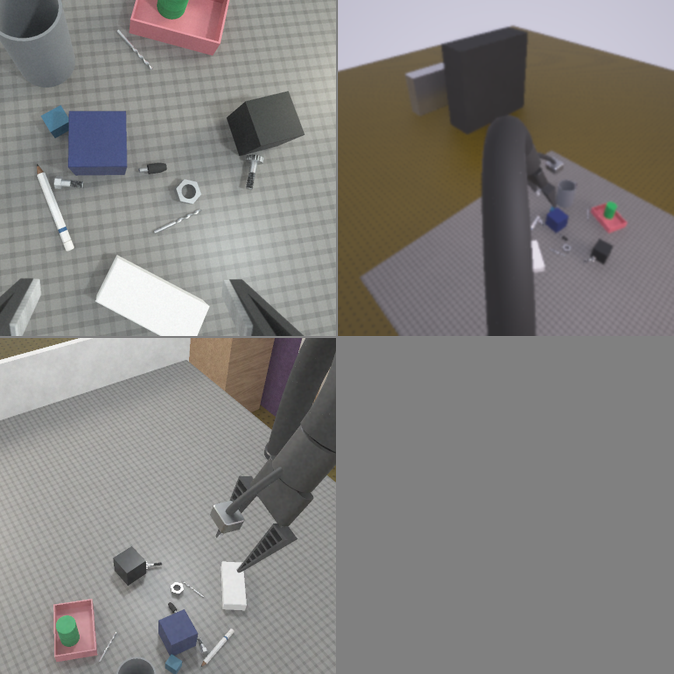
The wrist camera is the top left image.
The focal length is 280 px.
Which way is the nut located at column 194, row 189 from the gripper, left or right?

right

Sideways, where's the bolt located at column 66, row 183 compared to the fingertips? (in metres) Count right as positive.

-0.073

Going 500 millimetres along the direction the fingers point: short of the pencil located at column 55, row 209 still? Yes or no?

no

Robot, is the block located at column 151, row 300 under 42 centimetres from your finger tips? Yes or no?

yes

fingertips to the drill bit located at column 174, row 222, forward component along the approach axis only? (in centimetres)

20.2

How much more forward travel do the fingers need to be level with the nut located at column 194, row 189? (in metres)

0.215

